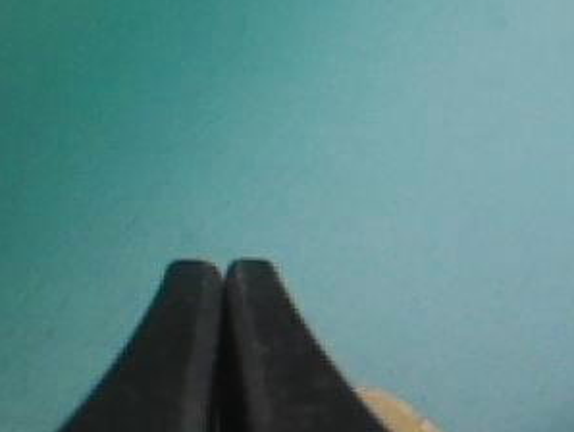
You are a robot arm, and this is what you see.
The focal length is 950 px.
Operator: Where along the depth axis is the point at x=81, y=367, counting from the camera? (Unit: centimetres) Return JSON.
Robot: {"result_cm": 38.8}
Operator: Give me the range from the camera to the point at x=145, y=236. (Unit: centimetres) Return JSON.
Robot: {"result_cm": 40.2}
Operator: What depth would a depth sensor at the camera report for the point at x=372, y=81? (Unit: centimetres) Return JSON.
Robot: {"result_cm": 42.7}
Operator: Need depth of the point at x=442, y=135 from the camera. (Unit: centimetres) Return JSON.
Robot: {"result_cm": 42.3}
Operator: Let me check the distance from the point at x=372, y=81 to the point at x=544, y=112. (Unit: centimetres) Return JSON.
Robot: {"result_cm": 7.6}
Operator: Please report the distance between the lens and the point at x=239, y=348. (Unit: centimetres) Return JSON.
Robot: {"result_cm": 9.8}
Operator: What is the distance between the point at x=145, y=236 and the point at x=147, y=205, measured point to point? (Unit: centimetres) Return JSON.
Robot: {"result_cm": 1.3}
Operator: Checking: how far is the point at x=544, y=112 from my camera right now? (Unit: centimetres) Return JSON.
Robot: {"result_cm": 43.0}
